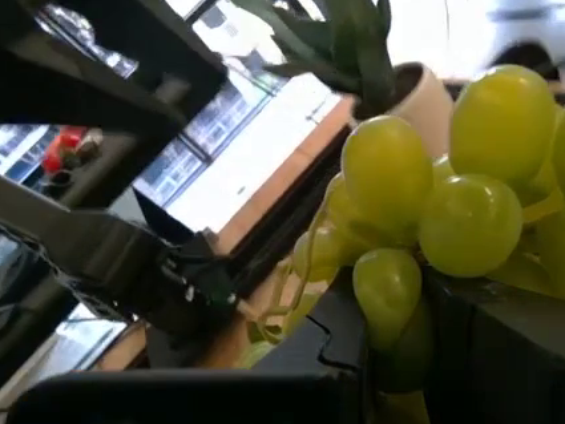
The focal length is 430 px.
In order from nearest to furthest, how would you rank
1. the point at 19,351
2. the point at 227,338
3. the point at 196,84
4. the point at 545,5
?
the point at 196,84 → the point at 227,338 → the point at 19,351 → the point at 545,5

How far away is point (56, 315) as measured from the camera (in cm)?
85.7

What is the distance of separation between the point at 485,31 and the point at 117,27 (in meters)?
2.636

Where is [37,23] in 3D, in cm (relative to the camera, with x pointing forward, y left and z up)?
(17.1, 9.0, 7.0)

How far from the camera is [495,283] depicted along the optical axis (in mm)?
80

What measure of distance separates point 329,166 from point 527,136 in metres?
0.466

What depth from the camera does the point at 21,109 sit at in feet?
0.613

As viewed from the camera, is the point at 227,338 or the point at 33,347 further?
the point at 33,347

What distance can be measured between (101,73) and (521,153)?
0.157m

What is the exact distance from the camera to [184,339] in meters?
0.481

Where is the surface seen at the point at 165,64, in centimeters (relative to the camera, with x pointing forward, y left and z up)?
(21.6, 5.6, 7.2)

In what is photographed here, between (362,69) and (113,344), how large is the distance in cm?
51.7

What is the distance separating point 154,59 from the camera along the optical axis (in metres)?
0.217

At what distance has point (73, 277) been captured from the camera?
400 millimetres

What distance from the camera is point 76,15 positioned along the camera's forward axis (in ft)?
0.727

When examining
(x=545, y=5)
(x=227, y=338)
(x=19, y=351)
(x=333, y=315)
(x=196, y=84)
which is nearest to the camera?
(x=333, y=315)

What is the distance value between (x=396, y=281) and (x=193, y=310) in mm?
427

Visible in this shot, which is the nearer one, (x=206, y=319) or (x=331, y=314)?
(x=331, y=314)

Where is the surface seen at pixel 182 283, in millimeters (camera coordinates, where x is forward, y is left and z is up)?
(486, 105, -78)

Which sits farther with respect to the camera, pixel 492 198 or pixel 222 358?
pixel 222 358

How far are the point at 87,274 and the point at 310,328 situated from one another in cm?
37.9

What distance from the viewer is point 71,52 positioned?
0.173 metres

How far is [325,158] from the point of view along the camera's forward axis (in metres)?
0.547
